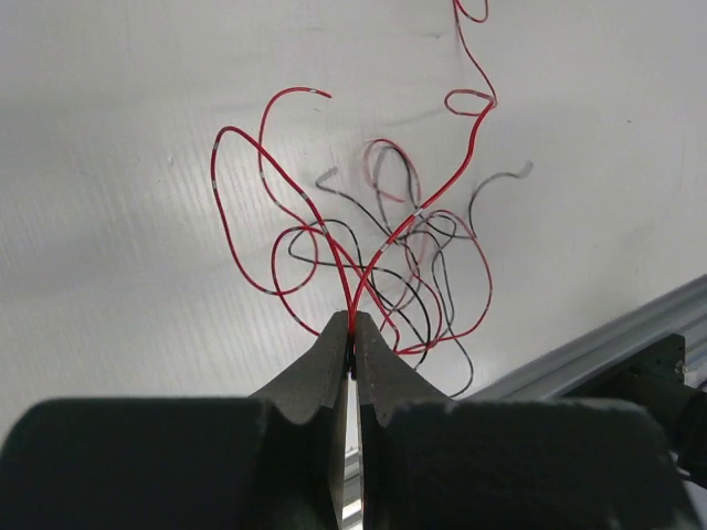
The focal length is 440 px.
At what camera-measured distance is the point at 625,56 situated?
357 millimetres

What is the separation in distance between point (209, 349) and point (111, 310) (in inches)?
2.15

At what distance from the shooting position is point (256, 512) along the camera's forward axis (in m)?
0.033

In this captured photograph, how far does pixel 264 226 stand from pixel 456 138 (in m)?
0.147

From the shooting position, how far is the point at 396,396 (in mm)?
78

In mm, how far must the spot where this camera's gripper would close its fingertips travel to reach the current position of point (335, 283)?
124

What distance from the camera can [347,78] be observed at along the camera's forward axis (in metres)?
0.255

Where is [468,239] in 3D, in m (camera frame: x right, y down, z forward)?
(0.091, -0.025, 0.313)

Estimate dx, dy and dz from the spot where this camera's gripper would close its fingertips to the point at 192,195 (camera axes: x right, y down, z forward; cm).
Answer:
(-7.8, -5.8, 8.0)

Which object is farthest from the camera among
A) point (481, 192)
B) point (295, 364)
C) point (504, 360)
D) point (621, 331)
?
point (621, 331)

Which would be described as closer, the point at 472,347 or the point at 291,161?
the point at 291,161

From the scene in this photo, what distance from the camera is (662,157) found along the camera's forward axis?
401 millimetres

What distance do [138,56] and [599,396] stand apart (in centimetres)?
46.0

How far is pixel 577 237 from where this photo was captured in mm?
365

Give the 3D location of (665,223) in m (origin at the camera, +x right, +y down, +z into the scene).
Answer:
(0.323, -0.051, 0.422)

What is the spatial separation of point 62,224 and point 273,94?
0.125 m

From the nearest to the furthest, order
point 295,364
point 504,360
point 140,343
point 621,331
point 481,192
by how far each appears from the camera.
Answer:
point 295,364
point 140,343
point 481,192
point 504,360
point 621,331

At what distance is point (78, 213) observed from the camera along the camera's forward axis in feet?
0.686

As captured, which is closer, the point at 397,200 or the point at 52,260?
the point at 52,260

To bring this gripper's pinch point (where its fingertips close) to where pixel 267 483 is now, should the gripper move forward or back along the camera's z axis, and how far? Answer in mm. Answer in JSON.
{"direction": "back", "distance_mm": 113}

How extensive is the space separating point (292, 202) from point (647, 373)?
0.397 m

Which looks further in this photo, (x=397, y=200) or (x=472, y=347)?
(x=472, y=347)

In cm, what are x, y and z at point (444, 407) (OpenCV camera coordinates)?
(0.8, 1.0, 3.3)

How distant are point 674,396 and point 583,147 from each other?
0.798 feet

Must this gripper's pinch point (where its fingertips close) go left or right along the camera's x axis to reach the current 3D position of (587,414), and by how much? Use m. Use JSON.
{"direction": "right", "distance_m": 0.020}

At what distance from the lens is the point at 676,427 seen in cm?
36.8

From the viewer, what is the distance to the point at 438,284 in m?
0.308
